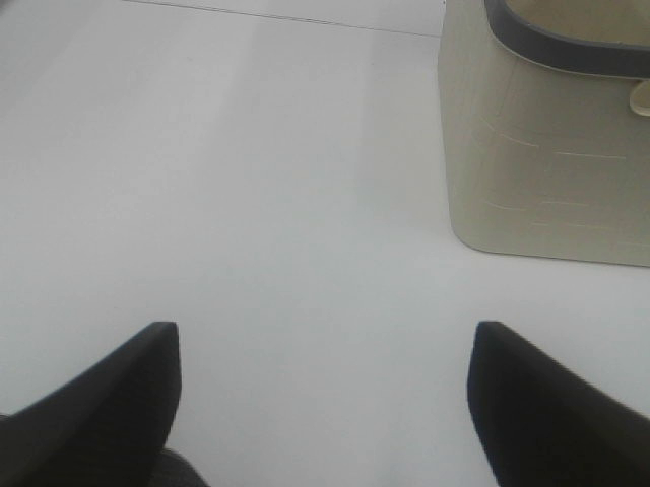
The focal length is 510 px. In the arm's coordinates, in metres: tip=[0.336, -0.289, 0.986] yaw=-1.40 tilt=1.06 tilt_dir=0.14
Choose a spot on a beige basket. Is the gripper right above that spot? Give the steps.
Beige basket: at (538, 172)
Going straight down, the gripper lands: below the image
Gap right in the image ≈ 0.163 m
Gap up in the image ≈ 0.205 m
Image right, in the arm's axes = (cos(yaw), sin(yaw)) = (cos(-1.40), sin(-1.40)) = (0.170, -0.985)
Image up, in the arm's axes = (-sin(yaw), cos(yaw)) = (0.985, 0.170)
Move = gap right * image right + gap up * image up = 0.163 * (0.170, -0.985) + 0.205 * (0.985, 0.170) = (0.230, -0.126) m
Goal = tip + move = (0.336, -0.289) + (0.230, -0.126) = (0.566, -0.415) m
Distance to move = sqrt(0.230^2 + (-0.126)^2) = 0.262 m
Lined up (within 0.02 m)? 0.262 >= 0.02, so no
